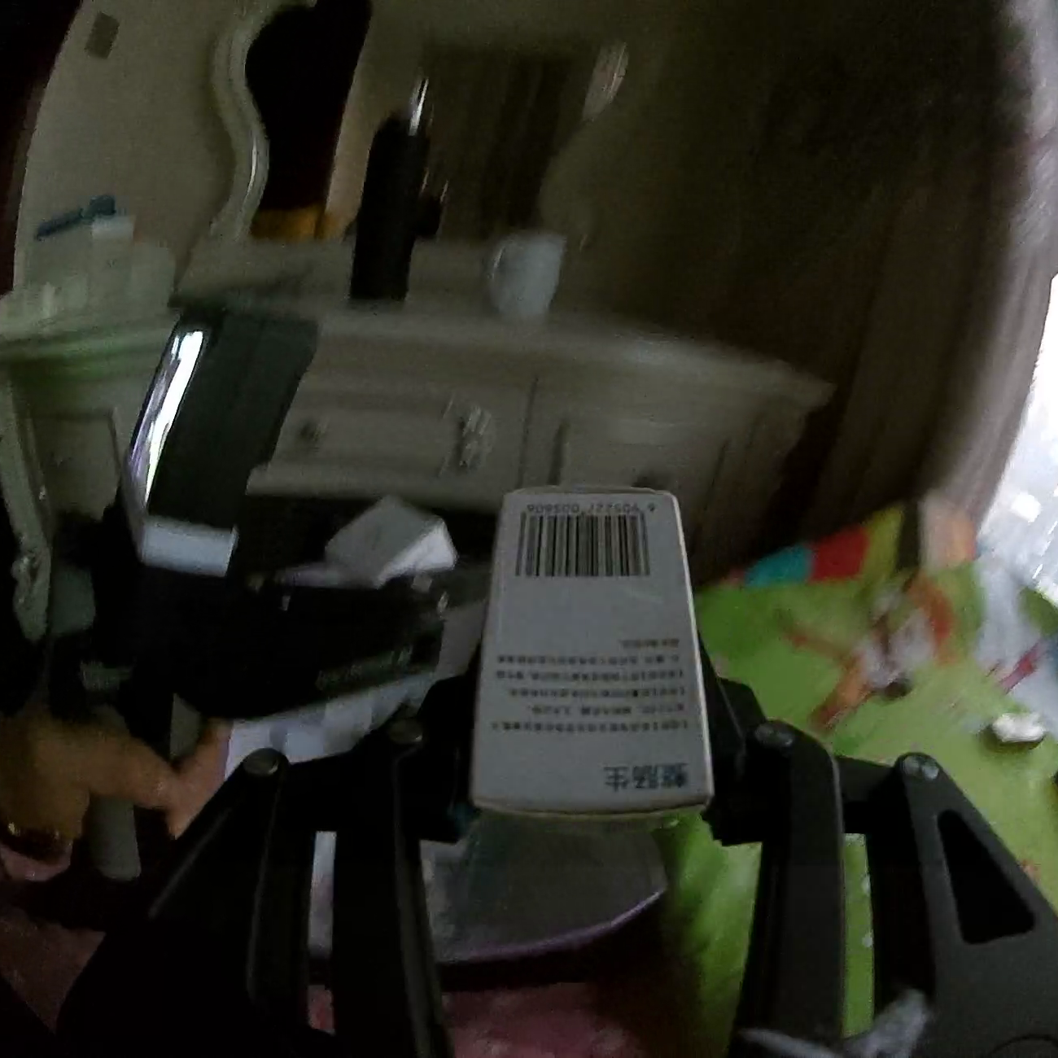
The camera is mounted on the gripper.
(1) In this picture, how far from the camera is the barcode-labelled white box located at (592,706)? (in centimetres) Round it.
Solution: 8 centimetres
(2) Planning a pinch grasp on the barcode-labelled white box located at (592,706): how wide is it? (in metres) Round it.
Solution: 0.04 metres
